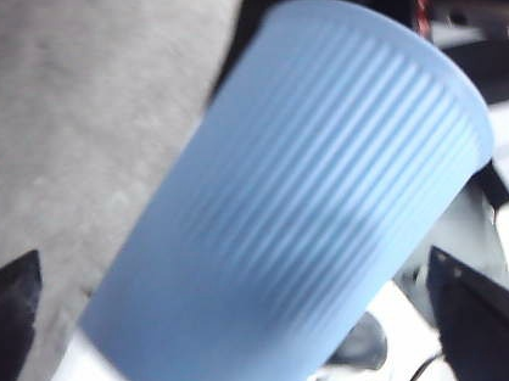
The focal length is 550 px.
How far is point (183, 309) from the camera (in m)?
0.127
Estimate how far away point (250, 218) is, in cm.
12.6
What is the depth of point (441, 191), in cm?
13.5
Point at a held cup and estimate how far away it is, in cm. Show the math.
Pixel: (305, 222)
Edges: (190, 142), (375, 293)
Apparent size = √((375 - 190)² + (293 - 142)²) = 239 px
Actual size ≈ 5.9 cm
Distance from the camera = focal length · actual size / apparent size = 550 · 5.9 / 239 = 13.6 cm
